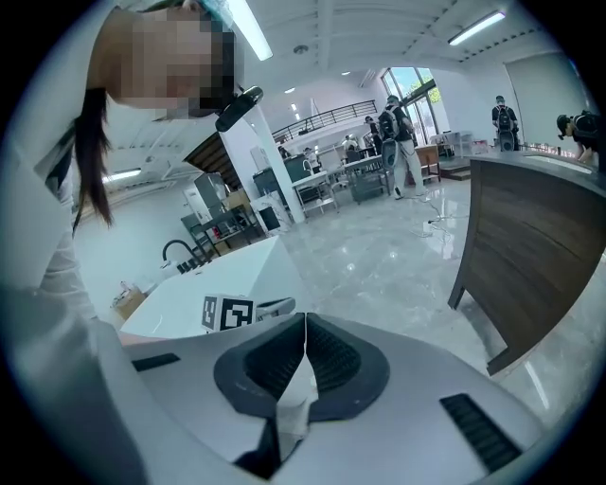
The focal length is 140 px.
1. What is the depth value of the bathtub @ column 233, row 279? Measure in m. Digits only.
0.568
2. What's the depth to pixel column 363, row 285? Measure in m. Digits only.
0.993
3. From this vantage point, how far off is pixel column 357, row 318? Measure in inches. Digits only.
30.9
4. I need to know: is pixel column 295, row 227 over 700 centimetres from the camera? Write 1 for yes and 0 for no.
0
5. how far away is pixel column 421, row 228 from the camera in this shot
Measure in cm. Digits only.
126.1
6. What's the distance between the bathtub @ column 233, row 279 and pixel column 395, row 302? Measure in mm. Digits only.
915
